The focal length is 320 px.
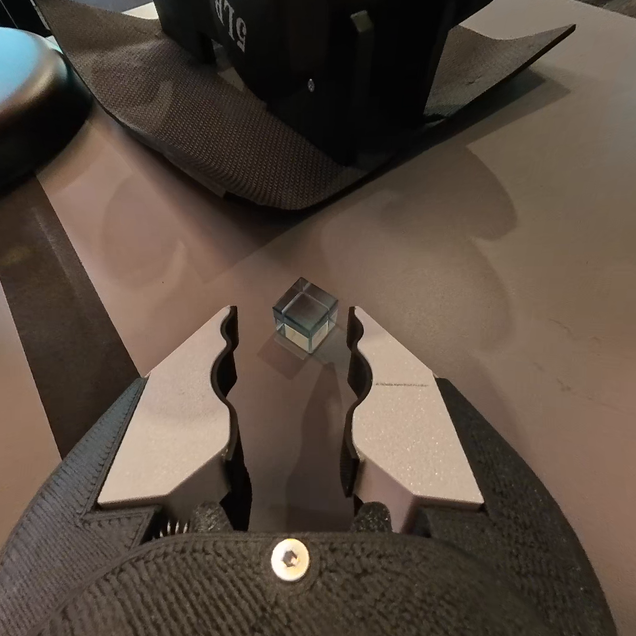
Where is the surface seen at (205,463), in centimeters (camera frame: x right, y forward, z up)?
(-2.5, 6.5, -3.1)

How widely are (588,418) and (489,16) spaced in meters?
0.44

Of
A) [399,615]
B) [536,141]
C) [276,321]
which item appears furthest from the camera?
[536,141]

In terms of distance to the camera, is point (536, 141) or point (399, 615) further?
point (536, 141)

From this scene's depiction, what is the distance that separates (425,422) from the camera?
0.08 meters

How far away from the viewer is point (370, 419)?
0.08 m

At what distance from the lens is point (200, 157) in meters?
0.24

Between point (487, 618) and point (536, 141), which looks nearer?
point (487, 618)

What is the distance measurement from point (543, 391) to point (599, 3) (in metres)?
3.17

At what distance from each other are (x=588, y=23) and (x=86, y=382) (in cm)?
55.4

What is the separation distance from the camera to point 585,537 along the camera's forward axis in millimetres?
133

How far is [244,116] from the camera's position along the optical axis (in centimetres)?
27.5

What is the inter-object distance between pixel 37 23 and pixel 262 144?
1503 millimetres

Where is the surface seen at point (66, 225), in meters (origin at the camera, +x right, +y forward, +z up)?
(-0.180, 0.217, 0.065)

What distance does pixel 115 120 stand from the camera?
10.07 inches

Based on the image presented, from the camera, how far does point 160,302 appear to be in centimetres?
18.6

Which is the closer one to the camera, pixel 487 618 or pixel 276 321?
pixel 487 618

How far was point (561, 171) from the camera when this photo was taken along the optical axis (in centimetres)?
25.0

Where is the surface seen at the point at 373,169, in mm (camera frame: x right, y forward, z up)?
(37, 238, 105)

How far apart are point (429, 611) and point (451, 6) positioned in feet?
0.96

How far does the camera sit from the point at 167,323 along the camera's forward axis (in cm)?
17.9

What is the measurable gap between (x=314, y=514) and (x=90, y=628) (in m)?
0.11

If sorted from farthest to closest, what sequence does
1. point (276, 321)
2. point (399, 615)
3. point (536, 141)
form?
point (536, 141) > point (276, 321) > point (399, 615)
